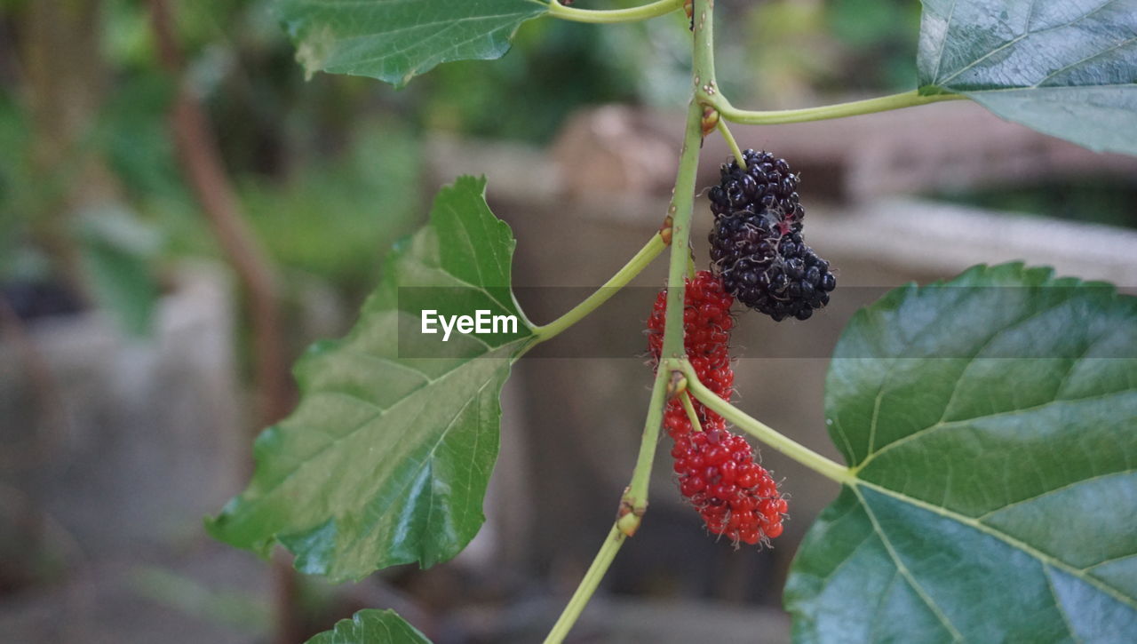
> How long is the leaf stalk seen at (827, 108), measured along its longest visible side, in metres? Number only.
0.04
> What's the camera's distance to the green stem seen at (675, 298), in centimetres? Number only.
18
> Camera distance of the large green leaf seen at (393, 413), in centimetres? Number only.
22
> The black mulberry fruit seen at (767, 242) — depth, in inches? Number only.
8
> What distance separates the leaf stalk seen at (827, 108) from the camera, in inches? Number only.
7
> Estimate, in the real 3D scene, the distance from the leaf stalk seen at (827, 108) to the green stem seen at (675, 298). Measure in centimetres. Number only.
4
